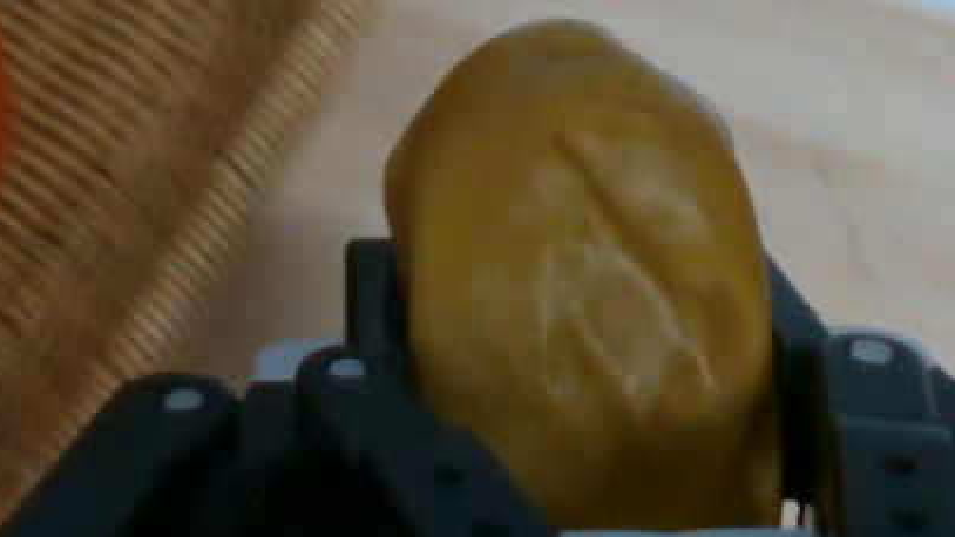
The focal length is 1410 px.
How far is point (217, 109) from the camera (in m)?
0.34
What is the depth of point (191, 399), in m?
0.14
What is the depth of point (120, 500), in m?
0.12
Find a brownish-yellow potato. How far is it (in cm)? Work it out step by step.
Pixel: (587, 273)
Edges: (403, 292), (765, 263)
Size in the image = √((765 − 403)² + (292 − 263)²) = 363 px
Physical size ≈ 4.0 cm
Distance from the camera = focal length × physical size / size in the image = 1410 × 4.0 / 363 = 15.5 cm
